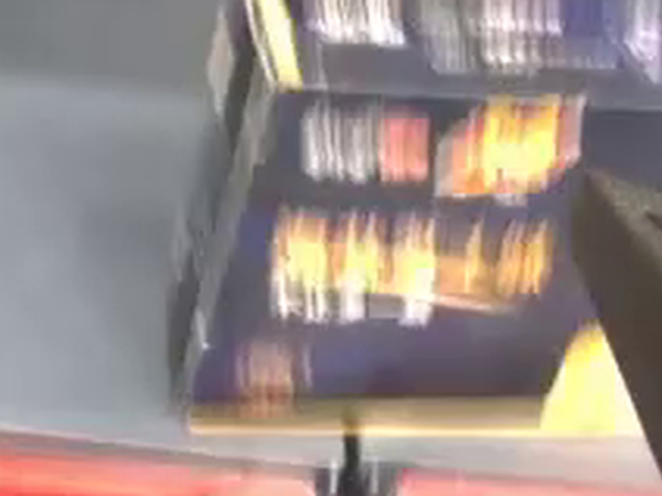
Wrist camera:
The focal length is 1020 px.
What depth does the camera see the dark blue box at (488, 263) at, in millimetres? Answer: Seen from the camera, the dark blue box at (488, 263) lies at a depth of 225 millimetres.
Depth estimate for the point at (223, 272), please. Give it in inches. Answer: Relative to the camera, the point at (223, 272) sits at a depth of 8.3 inches.
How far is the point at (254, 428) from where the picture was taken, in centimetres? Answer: In this image, the depth of the point at (254, 428) is roughly 25.0 centimetres.
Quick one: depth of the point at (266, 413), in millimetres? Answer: The point at (266, 413) appears at a camera distance of 247 millimetres.
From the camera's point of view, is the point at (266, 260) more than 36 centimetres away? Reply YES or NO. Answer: NO
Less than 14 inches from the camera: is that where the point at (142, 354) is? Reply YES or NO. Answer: YES
